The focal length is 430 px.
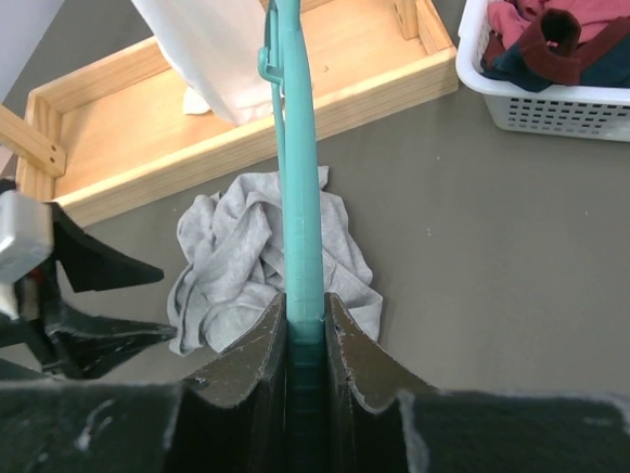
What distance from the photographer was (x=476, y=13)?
0.380 m

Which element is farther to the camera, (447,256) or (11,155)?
(11,155)

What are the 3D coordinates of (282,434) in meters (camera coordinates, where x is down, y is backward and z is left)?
(0.045, -0.096, 0.007)

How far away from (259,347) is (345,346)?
0.019 meters

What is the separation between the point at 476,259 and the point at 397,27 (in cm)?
32.1

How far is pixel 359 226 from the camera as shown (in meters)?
0.445

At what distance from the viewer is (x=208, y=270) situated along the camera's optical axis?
407 millimetres

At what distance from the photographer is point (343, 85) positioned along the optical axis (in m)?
0.522

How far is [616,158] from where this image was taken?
39.3 centimetres

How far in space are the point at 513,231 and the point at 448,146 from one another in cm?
11.6

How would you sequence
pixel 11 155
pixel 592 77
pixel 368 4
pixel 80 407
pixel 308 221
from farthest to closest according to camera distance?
1. pixel 11 155
2. pixel 368 4
3. pixel 592 77
4. pixel 308 221
5. pixel 80 407

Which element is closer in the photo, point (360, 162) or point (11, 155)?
point (360, 162)

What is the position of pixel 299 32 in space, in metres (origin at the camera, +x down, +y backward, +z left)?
(-0.082, -0.171, 0.006)

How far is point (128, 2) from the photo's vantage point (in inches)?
29.56

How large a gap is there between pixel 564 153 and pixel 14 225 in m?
0.452

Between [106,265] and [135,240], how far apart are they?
17.8cm

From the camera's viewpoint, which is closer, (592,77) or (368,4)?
(592,77)

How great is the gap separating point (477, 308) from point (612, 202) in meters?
0.157

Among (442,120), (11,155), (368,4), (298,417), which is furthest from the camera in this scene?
(11,155)

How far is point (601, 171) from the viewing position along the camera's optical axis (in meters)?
0.392

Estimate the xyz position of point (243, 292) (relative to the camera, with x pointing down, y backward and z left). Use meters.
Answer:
(0.052, -0.397, 0.067)

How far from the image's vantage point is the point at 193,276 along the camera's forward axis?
424 mm

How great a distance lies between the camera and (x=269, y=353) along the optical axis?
0.091 m
